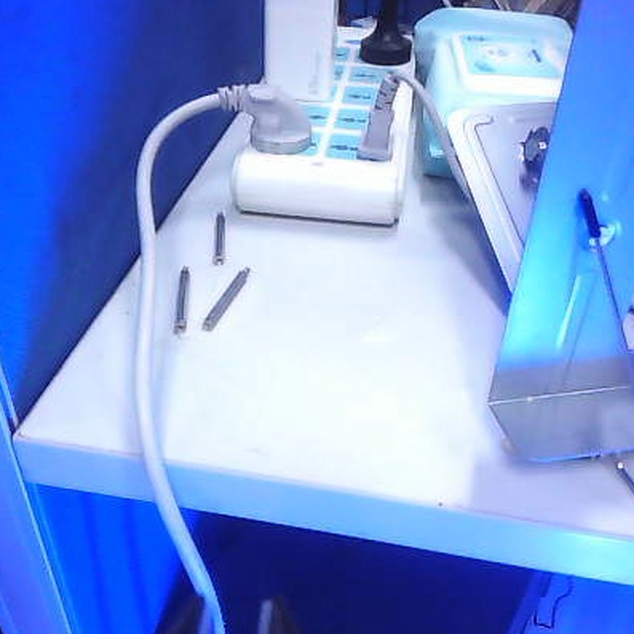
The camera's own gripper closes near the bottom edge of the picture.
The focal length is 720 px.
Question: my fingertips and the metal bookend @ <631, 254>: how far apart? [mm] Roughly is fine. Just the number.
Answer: 202

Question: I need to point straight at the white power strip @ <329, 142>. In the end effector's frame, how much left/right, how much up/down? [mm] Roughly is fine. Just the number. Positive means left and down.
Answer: (-18, 36)

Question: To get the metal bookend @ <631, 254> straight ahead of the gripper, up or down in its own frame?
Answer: down

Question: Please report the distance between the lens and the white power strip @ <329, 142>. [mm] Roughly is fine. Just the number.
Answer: 424

